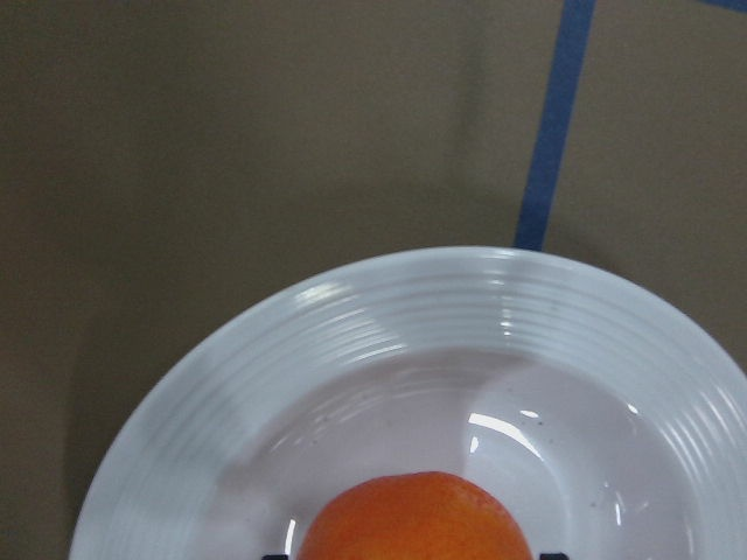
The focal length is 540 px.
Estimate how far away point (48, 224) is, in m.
0.164
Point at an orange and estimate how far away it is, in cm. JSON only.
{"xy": [421, 516], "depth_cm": 13.7}
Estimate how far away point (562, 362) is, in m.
0.163
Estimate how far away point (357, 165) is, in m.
0.170
